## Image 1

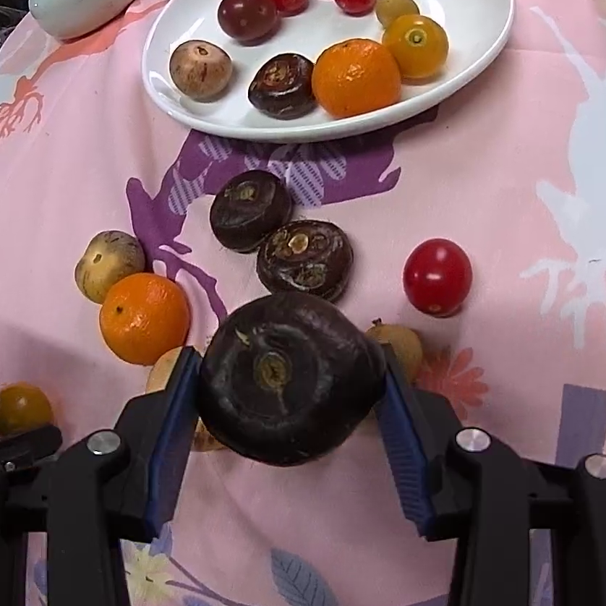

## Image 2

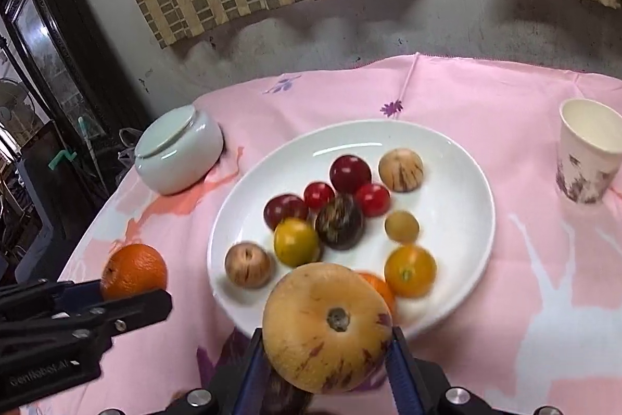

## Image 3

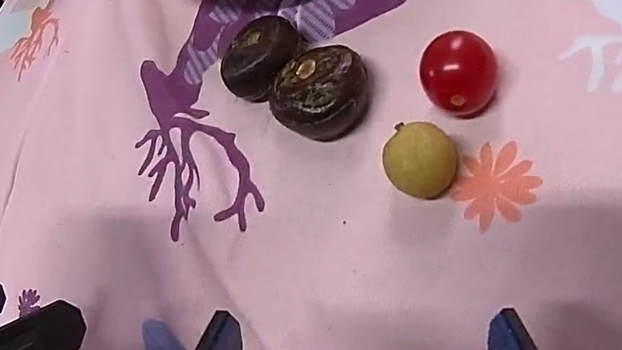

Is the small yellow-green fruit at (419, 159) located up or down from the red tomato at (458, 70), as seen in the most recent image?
down
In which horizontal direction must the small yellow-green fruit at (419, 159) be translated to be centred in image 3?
left
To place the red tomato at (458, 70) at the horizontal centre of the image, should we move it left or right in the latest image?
left
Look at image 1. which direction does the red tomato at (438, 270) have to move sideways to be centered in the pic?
left
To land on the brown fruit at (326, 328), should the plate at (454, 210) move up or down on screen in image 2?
down
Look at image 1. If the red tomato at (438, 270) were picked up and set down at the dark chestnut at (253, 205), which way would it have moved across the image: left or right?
left
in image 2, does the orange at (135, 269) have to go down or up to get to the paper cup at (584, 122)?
up
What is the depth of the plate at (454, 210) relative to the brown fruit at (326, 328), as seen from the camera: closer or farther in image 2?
farther
